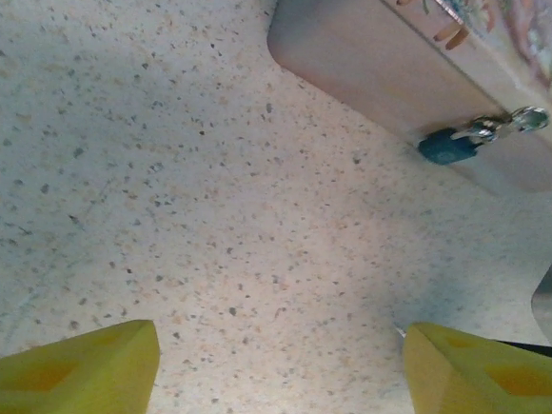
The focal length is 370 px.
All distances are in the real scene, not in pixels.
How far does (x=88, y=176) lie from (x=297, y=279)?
111 mm

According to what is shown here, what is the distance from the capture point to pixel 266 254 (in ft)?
0.62

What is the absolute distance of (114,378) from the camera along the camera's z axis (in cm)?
7.2

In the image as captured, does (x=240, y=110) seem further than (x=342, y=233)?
No

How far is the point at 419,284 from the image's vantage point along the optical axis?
0.801 feet

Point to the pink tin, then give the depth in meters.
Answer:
[380, 61], 0.176 meters

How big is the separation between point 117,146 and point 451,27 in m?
0.14

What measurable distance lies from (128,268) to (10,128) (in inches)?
2.73

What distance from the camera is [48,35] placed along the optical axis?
0.15 metres

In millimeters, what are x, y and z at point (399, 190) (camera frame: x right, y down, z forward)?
(81, -11, 242)

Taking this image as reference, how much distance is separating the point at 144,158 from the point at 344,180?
113mm

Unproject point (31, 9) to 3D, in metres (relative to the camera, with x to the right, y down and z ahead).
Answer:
(-0.097, -0.078, 0.144)

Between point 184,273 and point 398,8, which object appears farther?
point 184,273

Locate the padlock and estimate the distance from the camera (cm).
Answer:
(443,145), 21.9 cm

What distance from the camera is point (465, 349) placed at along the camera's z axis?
7.5 centimetres

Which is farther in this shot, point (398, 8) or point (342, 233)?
point (342, 233)

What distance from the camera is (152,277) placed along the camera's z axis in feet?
0.52

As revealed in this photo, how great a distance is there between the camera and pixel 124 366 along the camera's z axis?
0.250ft

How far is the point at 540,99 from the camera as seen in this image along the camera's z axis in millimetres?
176
